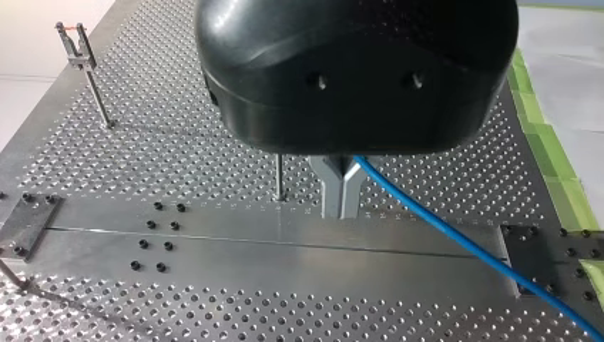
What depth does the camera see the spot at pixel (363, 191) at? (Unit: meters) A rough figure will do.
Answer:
0.60 meters
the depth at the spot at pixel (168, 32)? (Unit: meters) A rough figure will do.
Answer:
0.87 meters
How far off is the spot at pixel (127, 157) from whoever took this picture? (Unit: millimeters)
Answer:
632 millimeters
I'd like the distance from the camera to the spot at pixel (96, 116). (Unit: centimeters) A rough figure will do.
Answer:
69 centimeters
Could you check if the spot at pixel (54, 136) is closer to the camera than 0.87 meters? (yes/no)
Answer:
yes
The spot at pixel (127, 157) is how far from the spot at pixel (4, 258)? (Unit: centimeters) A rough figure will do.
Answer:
20 centimeters
